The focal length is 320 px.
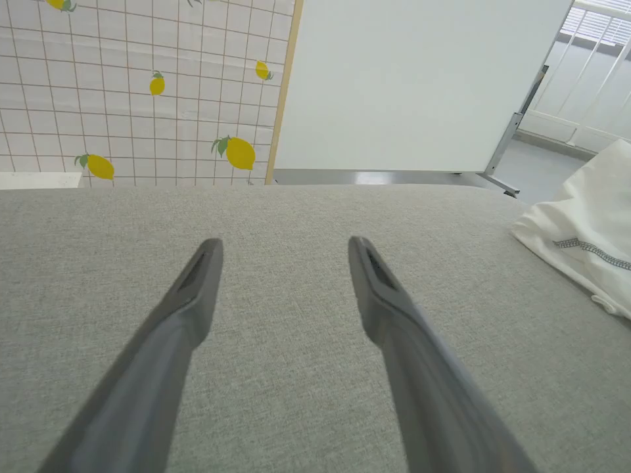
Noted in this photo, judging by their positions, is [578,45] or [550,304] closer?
[550,304]

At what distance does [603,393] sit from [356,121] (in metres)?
1.045

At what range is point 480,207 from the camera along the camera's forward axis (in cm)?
46.9

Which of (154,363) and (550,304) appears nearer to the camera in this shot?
(154,363)

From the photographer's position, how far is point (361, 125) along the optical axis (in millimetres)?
1156

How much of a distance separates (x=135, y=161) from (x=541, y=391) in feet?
2.690

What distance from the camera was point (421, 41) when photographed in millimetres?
1059

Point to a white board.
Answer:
[414,79]

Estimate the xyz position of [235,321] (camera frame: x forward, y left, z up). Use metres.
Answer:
(0.187, 0.047, -0.050)

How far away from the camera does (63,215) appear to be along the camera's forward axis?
23.1cm

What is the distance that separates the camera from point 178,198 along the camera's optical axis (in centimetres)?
29.7

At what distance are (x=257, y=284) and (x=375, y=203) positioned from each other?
0.217 metres

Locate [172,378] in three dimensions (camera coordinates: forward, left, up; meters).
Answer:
(0.068, 0.031, -0.031)

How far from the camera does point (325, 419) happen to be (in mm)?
156

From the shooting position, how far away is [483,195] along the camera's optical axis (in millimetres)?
538

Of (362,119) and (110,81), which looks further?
(362,119)

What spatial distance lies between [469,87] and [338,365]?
4.555 feet

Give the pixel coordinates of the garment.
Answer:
(624, 229)

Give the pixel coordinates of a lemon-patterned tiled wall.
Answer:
(85, 86)

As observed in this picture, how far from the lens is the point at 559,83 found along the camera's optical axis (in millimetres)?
2848
